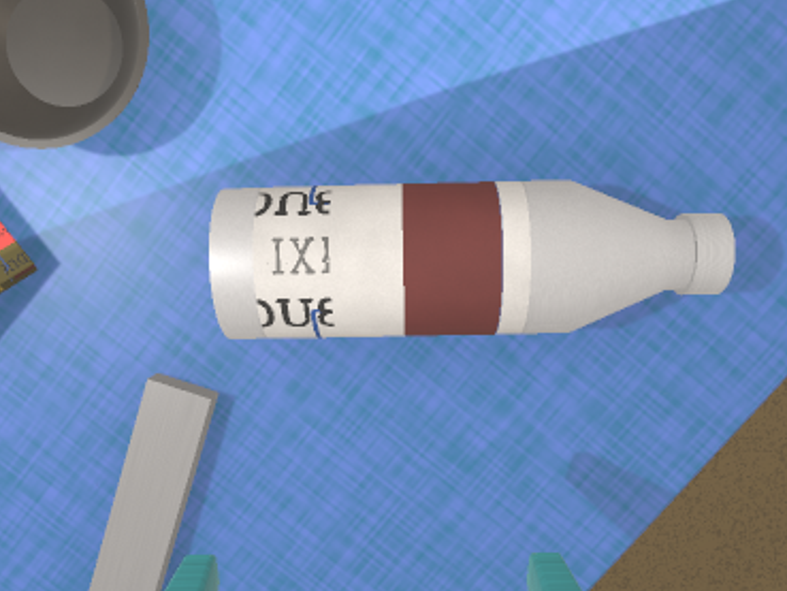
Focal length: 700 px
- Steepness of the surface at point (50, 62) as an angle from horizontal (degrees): 0
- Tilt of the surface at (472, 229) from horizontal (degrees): 23
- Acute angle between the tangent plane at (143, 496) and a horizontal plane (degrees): 0
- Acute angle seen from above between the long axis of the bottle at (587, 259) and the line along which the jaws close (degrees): 1
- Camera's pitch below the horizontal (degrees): 84
